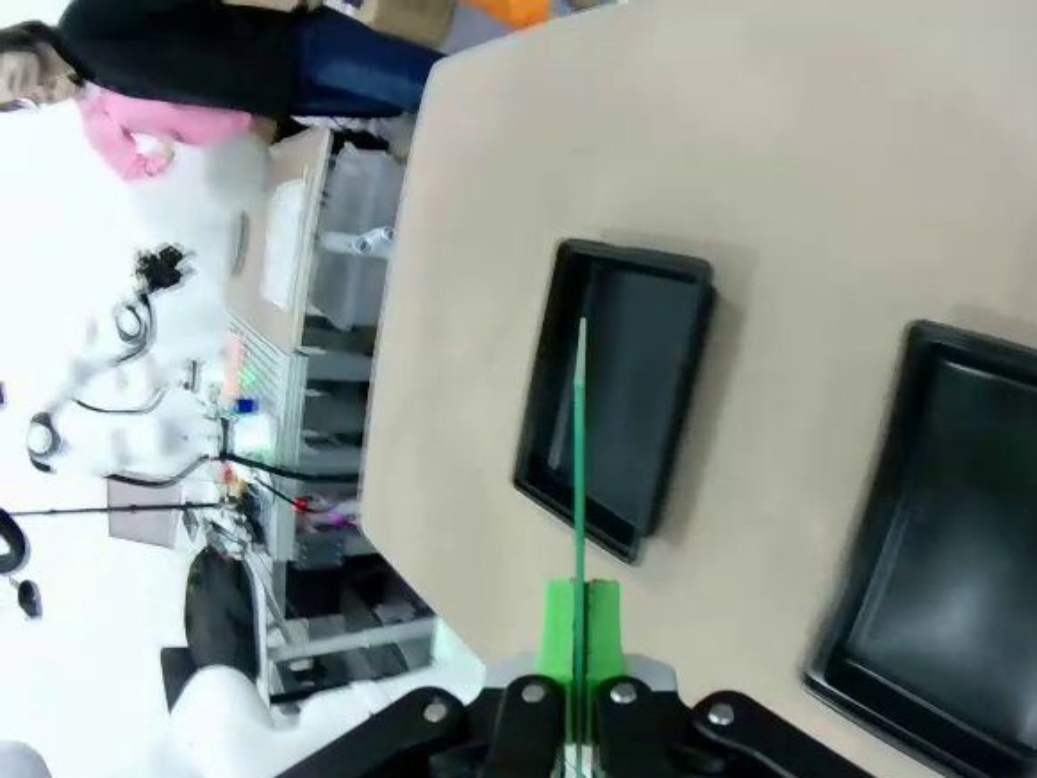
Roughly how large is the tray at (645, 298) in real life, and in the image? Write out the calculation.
Real size ≈ 18.4 cm
Edge pixels: (587, 511), (640, 250)
Size in pixels = √((640 - 587)² + (511 - 250)²) = 266 px
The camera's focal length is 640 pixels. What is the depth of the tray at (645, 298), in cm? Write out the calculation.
Depth = focal length × real size / size in pixels = 640 × 18.4 / 266 = 44.3 cm
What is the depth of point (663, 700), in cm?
10.6
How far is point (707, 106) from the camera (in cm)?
37.1
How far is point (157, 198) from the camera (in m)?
2.216
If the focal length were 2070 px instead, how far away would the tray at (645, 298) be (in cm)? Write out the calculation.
Depth = focal length × real size / size in pixels = 2070 × 18.4 / 266 = 143.2 cm
